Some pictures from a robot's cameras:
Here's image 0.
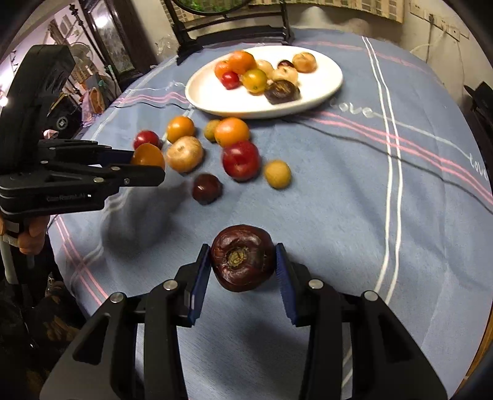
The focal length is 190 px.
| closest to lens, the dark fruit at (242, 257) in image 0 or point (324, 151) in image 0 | dark fruit at (242, 257) in image 0 |
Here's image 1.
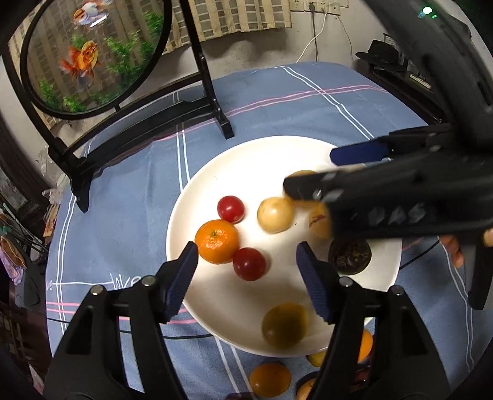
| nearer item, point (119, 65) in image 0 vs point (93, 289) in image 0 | point (93, 289) in image 0 |
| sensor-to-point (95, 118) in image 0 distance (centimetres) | 141.4 |
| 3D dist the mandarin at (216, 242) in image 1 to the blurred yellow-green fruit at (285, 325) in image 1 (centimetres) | 9.6 |
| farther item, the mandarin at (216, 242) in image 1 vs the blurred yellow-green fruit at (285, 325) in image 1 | mandarin |
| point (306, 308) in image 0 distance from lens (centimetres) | 6.4 |
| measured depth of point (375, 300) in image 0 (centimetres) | 5.7 |
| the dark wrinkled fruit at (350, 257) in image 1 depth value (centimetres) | 15.1 |
